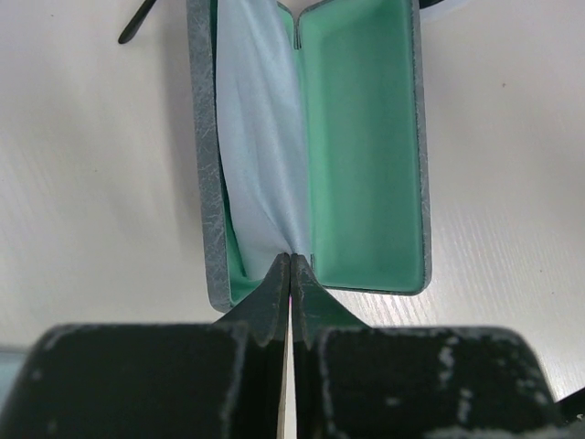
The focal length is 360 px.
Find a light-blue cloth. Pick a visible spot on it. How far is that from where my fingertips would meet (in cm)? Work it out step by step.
Where the fingertips would meet: at (291, 265), depth: about 14.9 cm
Light-blue cloth: at (260, 123), depth: about 15.3 cm
Ahead = object depth - fingertip depth = 15.3 - 14.9 = 0.4 cm
Right of the fingertips: about -1.3 cm
Down from the fingertips: about -6.0 cm
Distance = sqrt(ahead^2 + right^2 + down^2) = sqrt(0.4^2 + (-1.3)^2 + (-6.0)^2) = 6.2 cm
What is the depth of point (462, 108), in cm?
23.7
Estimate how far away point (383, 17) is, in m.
0.187
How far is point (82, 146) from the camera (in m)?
0.198
